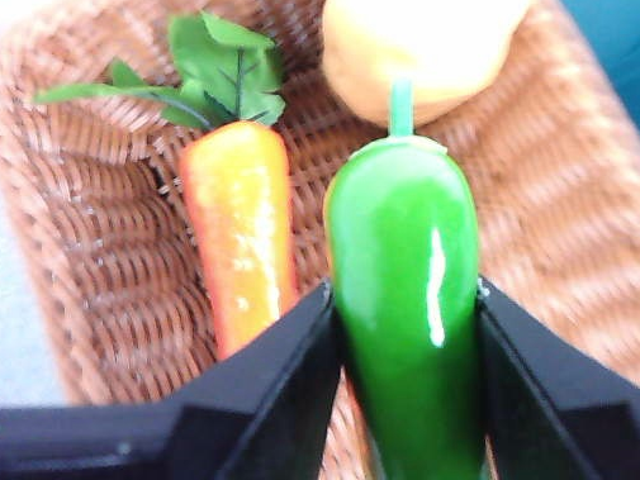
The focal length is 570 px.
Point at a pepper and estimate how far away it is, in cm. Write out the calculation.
Position in the image: (406, 291)
Edge pixels: (332, 292), (478, 277)
Span in pixels = √((478 - 332)² + (292 - 277)²) = 147 px
Physical span ≈ 2.7 cm
Distance = focal length × physical span / span in pixels = 570 × 2.7 / 147 = 10.5 cm
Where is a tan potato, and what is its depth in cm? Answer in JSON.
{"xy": [428, 5], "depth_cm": 19.1}
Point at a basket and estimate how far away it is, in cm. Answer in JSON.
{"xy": [600, 253], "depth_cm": 21.4}
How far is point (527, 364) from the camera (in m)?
0.090
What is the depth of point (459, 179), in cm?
10.6
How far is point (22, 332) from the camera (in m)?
0.245
